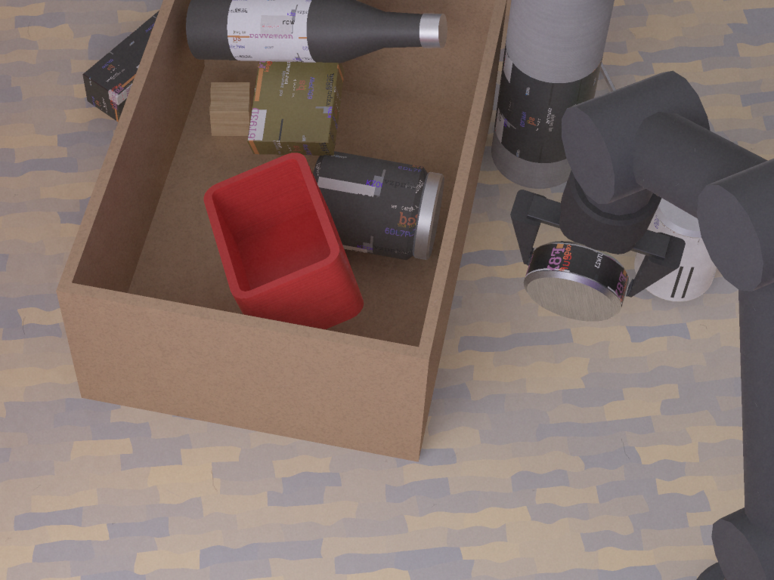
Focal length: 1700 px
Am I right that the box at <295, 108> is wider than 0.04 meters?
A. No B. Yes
B
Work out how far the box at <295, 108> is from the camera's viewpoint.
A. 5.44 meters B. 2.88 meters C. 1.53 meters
C
